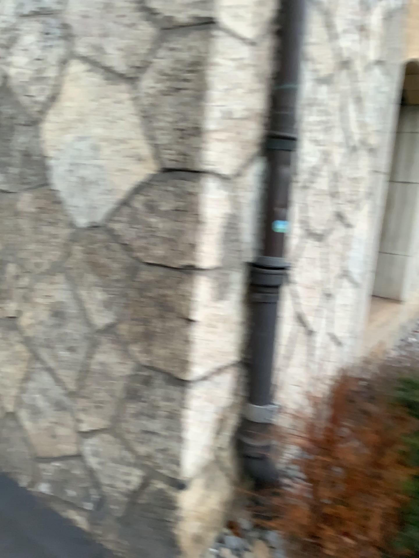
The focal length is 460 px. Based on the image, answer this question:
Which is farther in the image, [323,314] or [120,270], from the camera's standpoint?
[323,314]

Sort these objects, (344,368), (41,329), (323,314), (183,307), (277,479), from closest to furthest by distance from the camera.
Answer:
1. (183,307)
2. (277,479)
3. (41,329)
4. (323,314)
5. (344,368)

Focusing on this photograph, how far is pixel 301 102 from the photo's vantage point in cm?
160

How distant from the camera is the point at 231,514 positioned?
188 cm

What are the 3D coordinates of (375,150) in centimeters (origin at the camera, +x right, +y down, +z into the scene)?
(95, -70, 263)

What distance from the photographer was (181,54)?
1.44 metres

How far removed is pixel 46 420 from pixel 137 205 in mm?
1151

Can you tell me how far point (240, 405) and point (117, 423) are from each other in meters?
0.49

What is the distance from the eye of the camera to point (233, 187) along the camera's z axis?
1.48m

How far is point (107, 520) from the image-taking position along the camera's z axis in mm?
1927

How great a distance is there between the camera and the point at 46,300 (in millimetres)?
2014

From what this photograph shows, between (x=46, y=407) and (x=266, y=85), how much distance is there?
1654mm

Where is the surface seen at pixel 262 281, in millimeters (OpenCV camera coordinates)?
(201, 32, 1743)

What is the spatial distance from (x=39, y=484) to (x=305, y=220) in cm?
174

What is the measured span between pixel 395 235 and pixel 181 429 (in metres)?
3.46

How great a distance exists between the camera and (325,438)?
5.98 ft

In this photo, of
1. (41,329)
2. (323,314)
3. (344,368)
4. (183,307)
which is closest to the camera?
(183,307)

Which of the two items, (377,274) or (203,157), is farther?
(377,274)

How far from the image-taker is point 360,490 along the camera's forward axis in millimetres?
1746

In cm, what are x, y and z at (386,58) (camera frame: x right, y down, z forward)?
(97, -117, 251)

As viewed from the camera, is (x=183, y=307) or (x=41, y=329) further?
(x=41, y=329)

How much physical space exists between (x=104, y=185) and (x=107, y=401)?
0.85m

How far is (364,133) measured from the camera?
244 cm
